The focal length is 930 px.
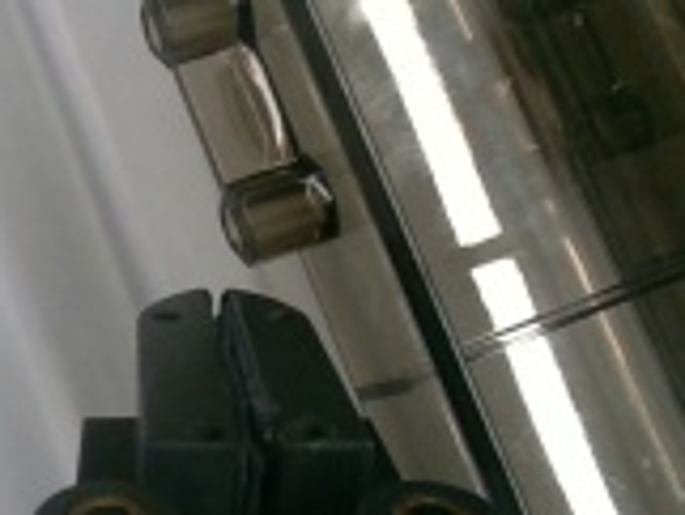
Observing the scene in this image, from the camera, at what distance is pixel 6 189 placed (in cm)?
14.2

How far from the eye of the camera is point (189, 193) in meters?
0.153

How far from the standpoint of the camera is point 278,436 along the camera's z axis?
74mm

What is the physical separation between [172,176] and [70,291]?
26mm

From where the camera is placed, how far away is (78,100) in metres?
0.150

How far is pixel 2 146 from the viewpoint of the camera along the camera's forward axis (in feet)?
0.470

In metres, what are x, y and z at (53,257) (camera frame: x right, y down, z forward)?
(-0.046, 0.000, 0.142)

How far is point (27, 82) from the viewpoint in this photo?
0.483 feet

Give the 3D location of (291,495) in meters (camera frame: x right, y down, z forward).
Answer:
(-0.004, 0.019, 0.074)

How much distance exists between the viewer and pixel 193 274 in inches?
5.88

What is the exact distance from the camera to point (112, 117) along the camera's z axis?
0.496ft

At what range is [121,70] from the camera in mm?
154

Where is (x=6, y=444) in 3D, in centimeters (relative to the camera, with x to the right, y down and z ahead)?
(-5.1, 2.8, 13.3)
